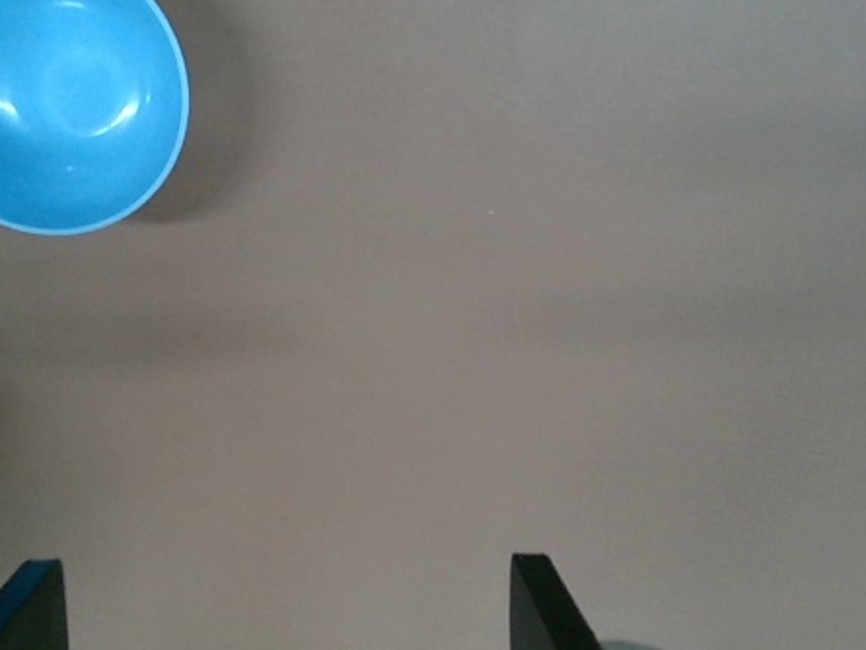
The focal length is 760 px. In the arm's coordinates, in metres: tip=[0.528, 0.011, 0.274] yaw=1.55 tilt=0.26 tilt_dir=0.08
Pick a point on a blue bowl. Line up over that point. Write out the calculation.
Blue bowl: at (37, 82)
Going straight down, the gripper lands at: (305, 230)
Gap right in the image ~ -0.135 m
Gap up in the image ~ 0.085 m
Image right, in the arm's axes = (cos(yaw), sin(yaw)) = (cos(1.55), sin(1.55)) = (0.021, 1.000)
Image up, in the arm's axes = (-sin(yaw), cos(yaw)) = (-1.000, 0.021)
Move = gap right * image right + gap up * image up = -0.135 * (0.021, 1.000) + 0.085 * (-1.000, 0.021) = (-0.088, -0.133) m
New position = tip + move = (0.528, 0.011) + (-0.088, -0.133) = (0.440, -0.122) m
Distance to move = sqrt((-0.088)**2 + (-0.133)**2) = 0.159 m
Lined up before the move (within 0.02 m)? 0.159 >= 0.02, so no
